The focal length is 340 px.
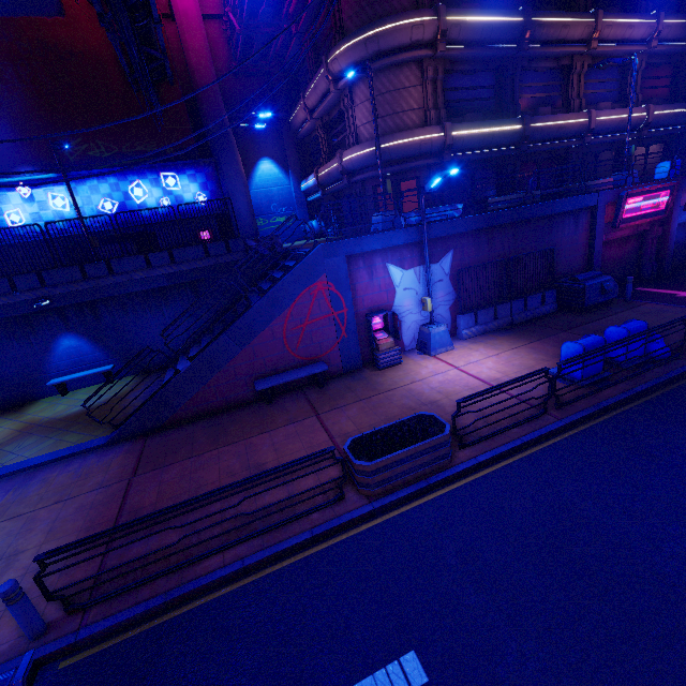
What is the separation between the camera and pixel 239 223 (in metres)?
21.3

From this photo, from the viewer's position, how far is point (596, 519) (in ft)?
19.2

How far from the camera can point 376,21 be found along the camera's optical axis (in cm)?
1582

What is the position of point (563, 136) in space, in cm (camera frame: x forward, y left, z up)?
(2009, -1290, 1209)

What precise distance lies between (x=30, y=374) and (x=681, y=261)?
110 ft

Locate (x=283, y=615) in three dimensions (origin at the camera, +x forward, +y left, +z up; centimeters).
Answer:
(519, 90, -413)

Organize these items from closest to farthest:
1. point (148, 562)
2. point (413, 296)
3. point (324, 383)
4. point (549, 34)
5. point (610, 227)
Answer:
point (148, 562) → point (324, 383) → point (413, 296) → point (610, 227) → point (549, 34)

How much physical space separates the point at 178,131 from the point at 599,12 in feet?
79.1

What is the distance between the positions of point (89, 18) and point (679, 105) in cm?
3537

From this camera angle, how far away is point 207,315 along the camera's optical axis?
54.5ft

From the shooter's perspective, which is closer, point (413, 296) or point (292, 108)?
point (413, 296)

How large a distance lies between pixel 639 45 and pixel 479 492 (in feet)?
94.7

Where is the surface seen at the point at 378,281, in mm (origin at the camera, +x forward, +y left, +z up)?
(12578, -1317, 2260)

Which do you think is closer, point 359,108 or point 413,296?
point 413,296

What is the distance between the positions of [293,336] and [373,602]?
26.4ft

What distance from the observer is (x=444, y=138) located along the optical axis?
1722cm

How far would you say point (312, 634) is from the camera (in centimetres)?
489

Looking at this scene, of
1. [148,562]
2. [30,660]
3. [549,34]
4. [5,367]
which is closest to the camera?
[30,660]

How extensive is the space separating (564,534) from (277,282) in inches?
375

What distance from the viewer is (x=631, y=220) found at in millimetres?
15922

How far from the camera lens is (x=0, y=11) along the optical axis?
16.7 meters

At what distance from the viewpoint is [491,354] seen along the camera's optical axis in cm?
1220

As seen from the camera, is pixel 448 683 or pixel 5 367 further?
pixel 5 367
